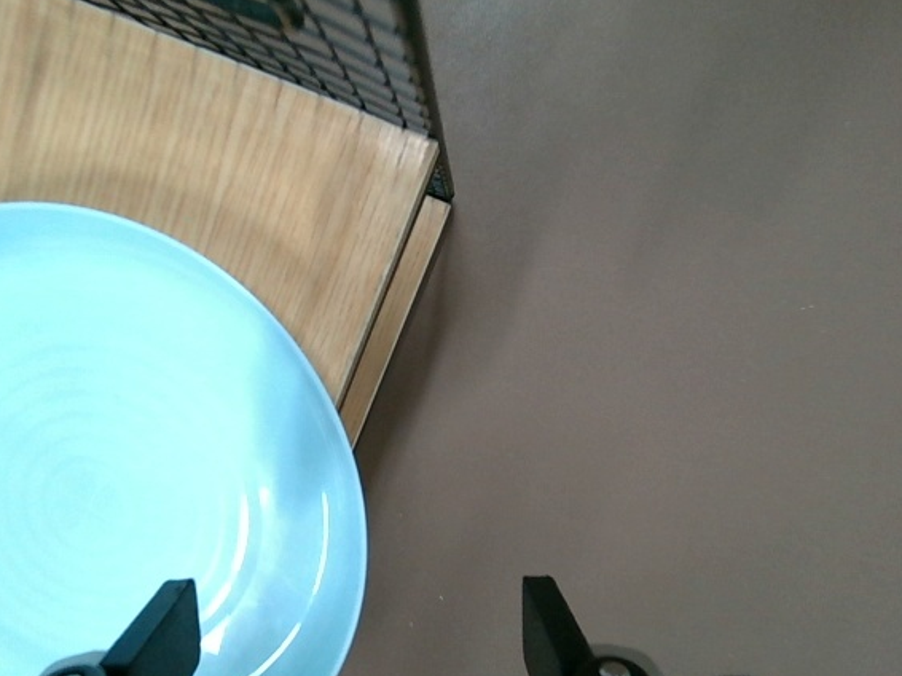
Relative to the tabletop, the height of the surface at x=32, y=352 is 6.6 in.
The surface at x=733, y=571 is 0.0 in above the tabletop.
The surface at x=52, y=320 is 6.6 in above the tabletop.
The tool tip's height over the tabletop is 7.3 in.
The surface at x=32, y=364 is 6.6 in above the tabletop.
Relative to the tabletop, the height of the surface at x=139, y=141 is 6.4 in.
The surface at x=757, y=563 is 0.0 in above the tabletop.
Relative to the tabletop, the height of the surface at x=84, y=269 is 6.7 in.
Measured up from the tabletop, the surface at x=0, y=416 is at 6.6 in.
